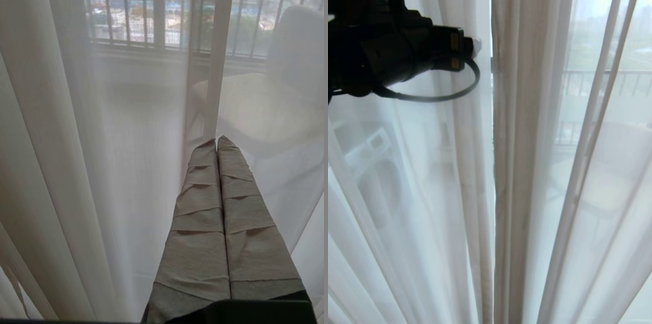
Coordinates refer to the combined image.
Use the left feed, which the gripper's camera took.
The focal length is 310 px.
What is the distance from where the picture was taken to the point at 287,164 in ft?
1.399

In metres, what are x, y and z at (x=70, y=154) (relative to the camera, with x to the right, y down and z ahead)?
(-0.126, -0.010, 0.442)

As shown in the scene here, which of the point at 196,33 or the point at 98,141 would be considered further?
the point at 98,141

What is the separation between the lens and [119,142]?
427 millimetres

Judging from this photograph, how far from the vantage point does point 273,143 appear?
399 millimetres

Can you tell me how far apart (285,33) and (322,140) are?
15.5cm

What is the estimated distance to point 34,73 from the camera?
14.00 inches

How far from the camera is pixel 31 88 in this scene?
366mm

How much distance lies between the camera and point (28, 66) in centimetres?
34.9

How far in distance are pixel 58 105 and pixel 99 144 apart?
0.243 feet

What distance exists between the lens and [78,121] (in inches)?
15.92

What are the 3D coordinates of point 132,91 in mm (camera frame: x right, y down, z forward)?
(-33, -83, 366)

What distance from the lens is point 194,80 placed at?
347 mm

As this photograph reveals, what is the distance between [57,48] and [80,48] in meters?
0.025

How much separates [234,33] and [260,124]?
0.389 ft
